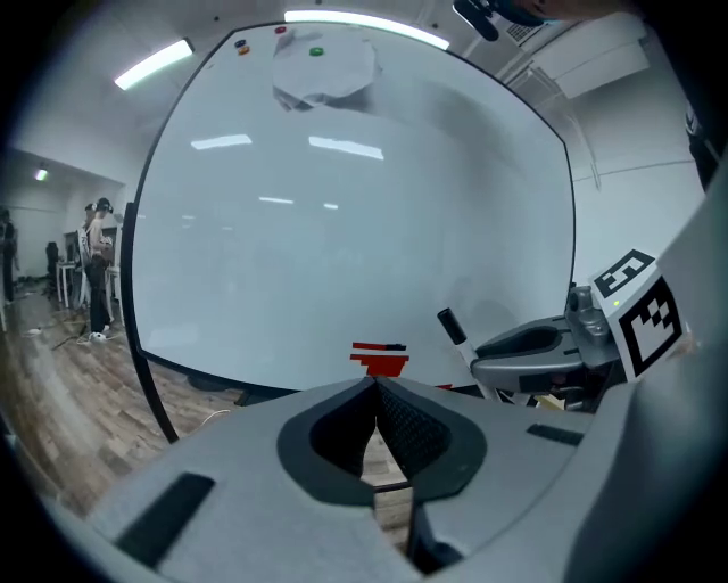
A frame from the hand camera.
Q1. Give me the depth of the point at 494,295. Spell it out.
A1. Thirty-one centimetres.

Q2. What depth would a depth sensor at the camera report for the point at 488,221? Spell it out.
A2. Twenty-nine centimetres.

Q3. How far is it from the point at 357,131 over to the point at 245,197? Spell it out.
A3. Twenty-one centimetres.

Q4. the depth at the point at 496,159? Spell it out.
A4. Twenty-seven centimetres.

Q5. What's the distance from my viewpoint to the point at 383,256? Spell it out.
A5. Twenty-six centimetres.

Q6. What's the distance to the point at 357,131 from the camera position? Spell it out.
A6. Twenty-two centimetres.

